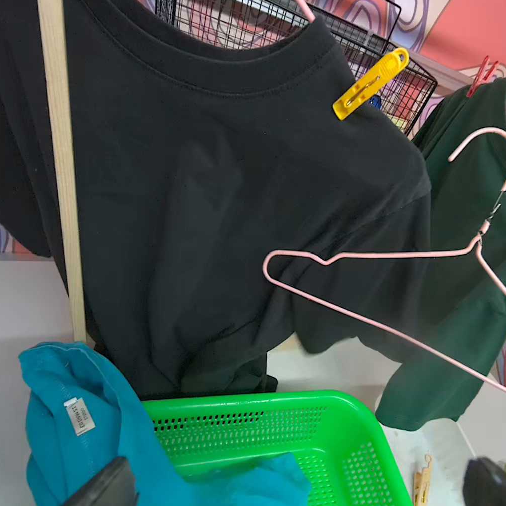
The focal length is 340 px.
Input: How far ahead of the fingertips is the green shirt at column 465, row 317, measured along the gripper's pointing direction? In meters, please. Tell me briefly.
Output: Estimated 0.265 m.
Input: how much do we shift the wrist sideways to center the fingers on the green shirt
In meters, please. Tell me briefly.
Output: Around 0.194 m right.
